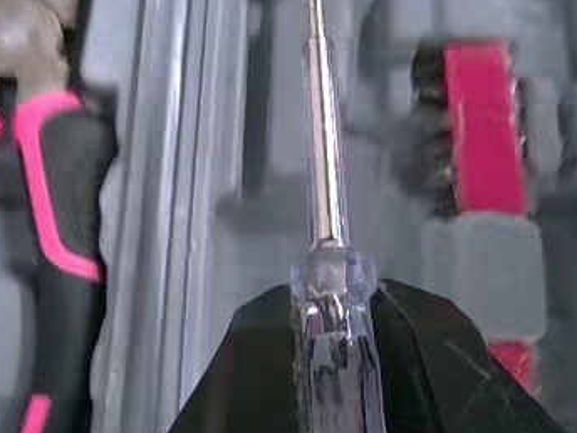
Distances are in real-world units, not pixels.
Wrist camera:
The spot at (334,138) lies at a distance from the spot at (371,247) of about 6.2 cm.
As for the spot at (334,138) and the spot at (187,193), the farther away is the spot at (187,193).
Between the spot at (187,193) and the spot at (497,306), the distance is 7.5 cm.
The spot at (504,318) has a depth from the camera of 15.0 cm.
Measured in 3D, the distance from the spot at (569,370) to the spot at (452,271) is 4.1 cm.
